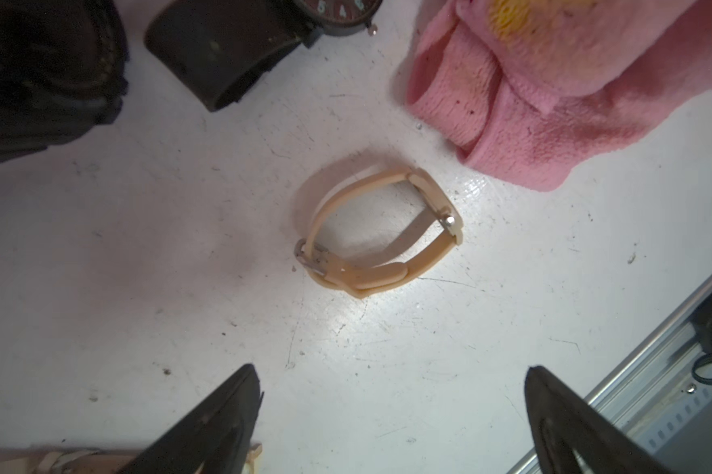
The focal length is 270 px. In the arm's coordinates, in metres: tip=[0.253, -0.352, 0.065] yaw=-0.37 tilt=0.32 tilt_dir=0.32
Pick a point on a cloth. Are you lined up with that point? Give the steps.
Cloth: at (566, 85)
Spot straight below the gripper: (365, 304)
Offset right in the picture: about 0.074 m
Offset up in the picture: about 0.095 m
Picture right, in the arm's axes = (cos(yaw), sin(yaw)) = (cos(-0.37), sin(-0.37)) = (0.932, -0.362)
Picture up, in the arm's axes = (-sin(yaw), cos(yaw)) = (0.362, 0.932)
Move = offset right * picture right + offset up * picture up = 0.074 * (0.932, -0.362) + 0.095 * (0.362, 0.932) = (0.103, 0.062) m
New position = tip + move = (0.253, -0.352) + (0.103, 0.062) = (0.356, -0.290) m
Distance to move = sqrt(0.103^2 + 0.062^2) = 0.120 m
Lined up (within 0.02 m)? 0.120 >= 0.02, so no
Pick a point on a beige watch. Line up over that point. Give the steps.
Beige watch: at (437, 200)
Spot straight below the gripper: (365, 304)
Offset right in the picture: about 0.024 m
Offset up in the picture: about 0.055 m
Picture right, in the arm's axes = (cos(yaw), sin(yaw)) = (cos(-0.37), sin(-0.37)) = (0.932, -0.362)
Picture up, in the arm's axes = (-sin(yaw), cos(yaw)) = (0.362, 0.932)
Move = offset right * picture right + offset up * picture up = 0.024 * (0.932, -0.362) + 0.055 * (0.362, 0.932) = (0.042, 0.043) m
New position = tip + move = (0.253, -0.352) + (0.042, 0.043) = (0.295, -0.309) m
Distance to move = sqrt(0.042^2 + 0.043^2) = 0.060 m
Lined up before moving (within 0.02 m)? 0.060 >= 0.02, so no
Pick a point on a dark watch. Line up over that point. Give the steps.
Dark watch: at (336, 7)
Spot straight below the gripper: (365, 304)
Offset right in the picture: about -0.010 m
Offset up in the picture: about 0.118 m
Picture right, in the arm's axes = (cos(yaw), sin(yaw)) = (cos(-0.37), sin(-0.37)) = (0.932, -0.362)
Picture up, in the arm's axes = (-sin(yaw), cos(yaw)) = (0.362, 0.932)
Move = offset right * picture right + offset up * picture up = -0.010 * (0.932, -0.362) + 0.118 * (0.362, 0.932) = (0.033, 0.114) m
New position = tip + move = (0.253, -0.352) + (0.033, 0.114) = (0.286, -0.238) m
Distance to move = sqrt(0.033^2 + 0.114^2) = 0.119 m
Lined up before moving (within 0.02 m)? 0.119 >= 0.02, so no
